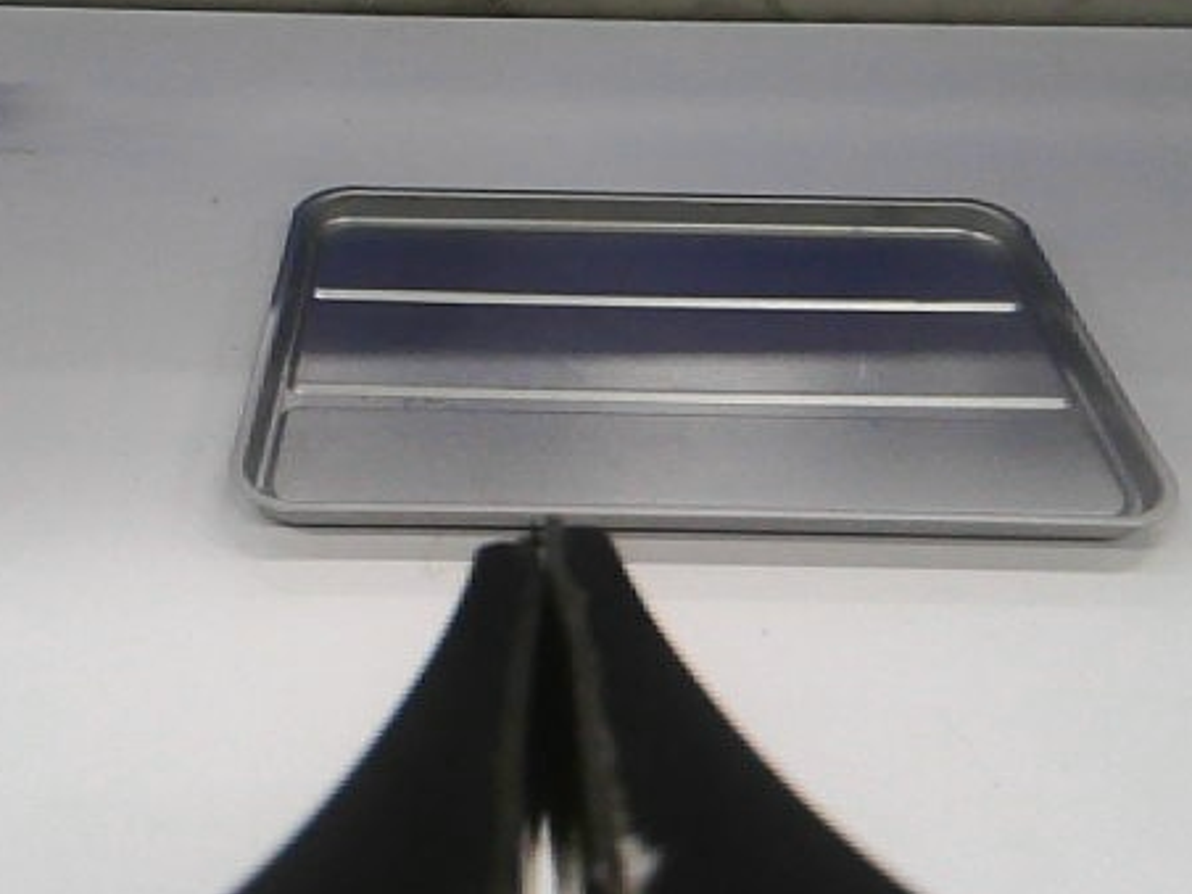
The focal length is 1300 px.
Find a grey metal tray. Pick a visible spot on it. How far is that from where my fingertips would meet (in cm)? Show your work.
Where the fingertips would meet: pixel (555, 635), depth ≈ 11.7 cm
Grey metal tray: pixel (663, 362), depth ≈ 37.5 cm
Forward = object depth - fingertip depth = 37.5 - 11.7 = 25.8 cm
Right of the fingertips ≈ 3.8 cm
Down from the fingertips ≈ -0.8 cm
Total distance = √(forward² + right² + down²) = √(25.8² + 3.8² + (-0.8)²) = 26.1 cm
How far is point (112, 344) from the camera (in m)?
0.38
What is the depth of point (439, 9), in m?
0.57
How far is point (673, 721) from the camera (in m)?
0.08
